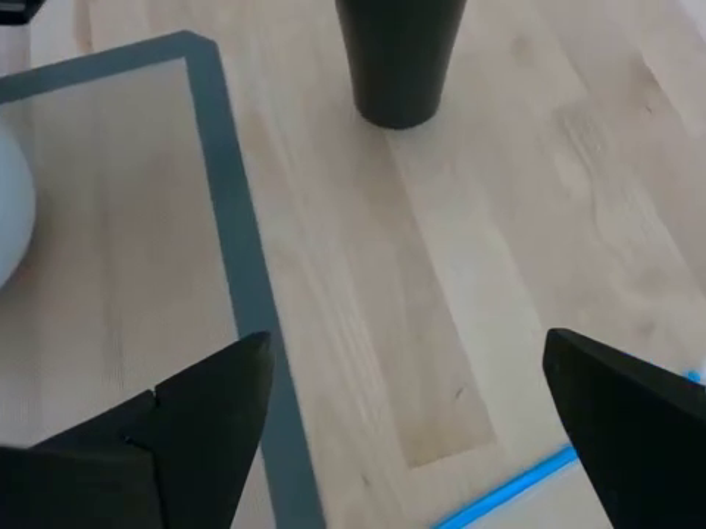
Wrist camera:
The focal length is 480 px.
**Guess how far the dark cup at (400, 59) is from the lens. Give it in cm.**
25.3

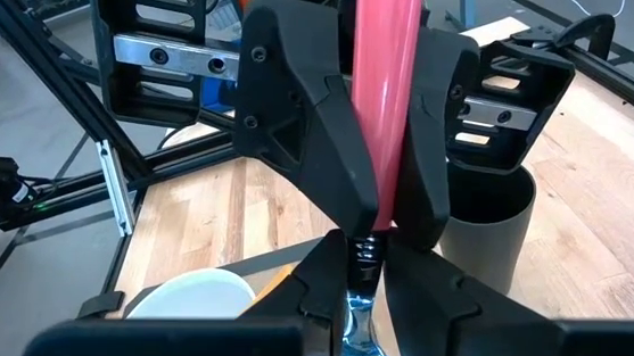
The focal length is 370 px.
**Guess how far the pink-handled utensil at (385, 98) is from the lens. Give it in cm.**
9.3

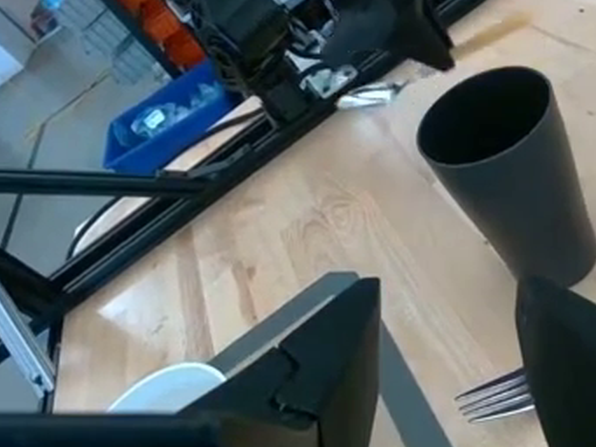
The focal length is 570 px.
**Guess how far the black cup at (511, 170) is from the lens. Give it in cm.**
26.6

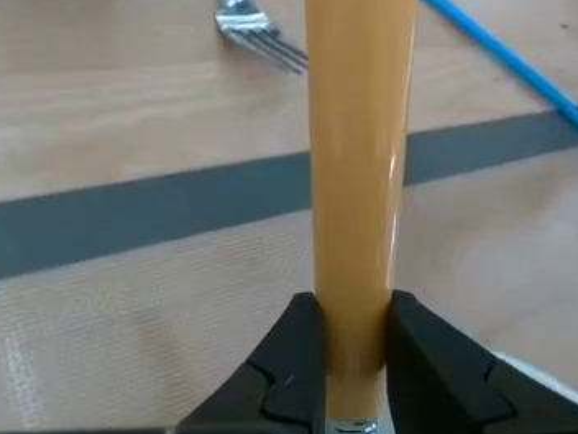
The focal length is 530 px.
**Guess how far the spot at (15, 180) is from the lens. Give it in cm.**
17.3

